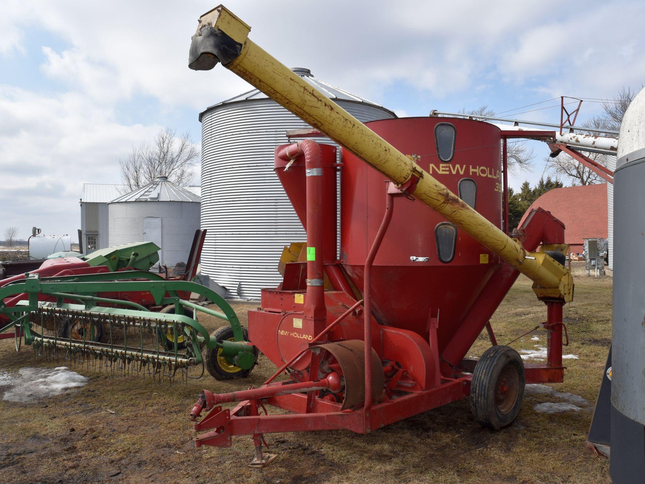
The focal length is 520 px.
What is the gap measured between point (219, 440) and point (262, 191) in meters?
12.0

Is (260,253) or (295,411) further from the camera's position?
(260,253)

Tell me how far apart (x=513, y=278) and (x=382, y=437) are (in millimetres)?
2096

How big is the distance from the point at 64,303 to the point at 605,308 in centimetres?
1065

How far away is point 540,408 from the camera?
216 inches

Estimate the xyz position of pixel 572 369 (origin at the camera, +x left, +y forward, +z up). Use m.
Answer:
(-3.40, 6.97, -1.72)

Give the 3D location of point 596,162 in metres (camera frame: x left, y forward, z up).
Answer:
(-9.11, 17.06, 2.64)

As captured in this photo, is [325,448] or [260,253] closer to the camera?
[325,448]

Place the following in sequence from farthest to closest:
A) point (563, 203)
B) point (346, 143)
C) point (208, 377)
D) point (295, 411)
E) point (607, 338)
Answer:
point (563, 203), point (607, 338), point (208, 377), point (295, 411), point (346, 143)

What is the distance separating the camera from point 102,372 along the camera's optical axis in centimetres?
717

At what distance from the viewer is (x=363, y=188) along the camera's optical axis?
475 centimetres

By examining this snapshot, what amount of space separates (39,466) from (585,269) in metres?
22.5

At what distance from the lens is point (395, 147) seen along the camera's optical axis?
4817 mm

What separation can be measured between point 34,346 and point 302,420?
437 cm

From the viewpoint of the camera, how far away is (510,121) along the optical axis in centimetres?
1752

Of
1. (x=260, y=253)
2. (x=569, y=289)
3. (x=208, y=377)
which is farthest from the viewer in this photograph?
(x=260, y=253)

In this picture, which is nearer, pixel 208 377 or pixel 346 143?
pixel 346 143

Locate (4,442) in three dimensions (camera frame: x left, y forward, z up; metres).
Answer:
(2.84, 4.72, -1.79)

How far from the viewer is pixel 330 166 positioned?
4816 mm

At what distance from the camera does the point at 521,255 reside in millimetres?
4718

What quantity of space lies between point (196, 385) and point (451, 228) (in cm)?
373

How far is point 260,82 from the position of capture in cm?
299

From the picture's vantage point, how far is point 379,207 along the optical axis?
4.65 meters
